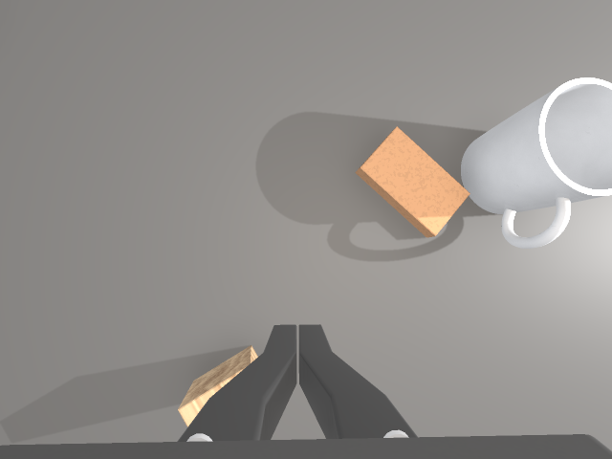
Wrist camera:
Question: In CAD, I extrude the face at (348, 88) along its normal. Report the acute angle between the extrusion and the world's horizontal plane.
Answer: Approx. 90 degrees.

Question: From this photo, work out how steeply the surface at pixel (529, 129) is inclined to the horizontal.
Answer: Approx. 90 degrees.

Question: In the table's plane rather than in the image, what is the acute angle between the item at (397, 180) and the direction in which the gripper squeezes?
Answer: Approx. 42 degrees.

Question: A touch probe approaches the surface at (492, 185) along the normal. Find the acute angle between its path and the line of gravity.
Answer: Approx. 88 degrees.

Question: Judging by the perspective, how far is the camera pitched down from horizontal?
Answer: Approx. 81 degrees.

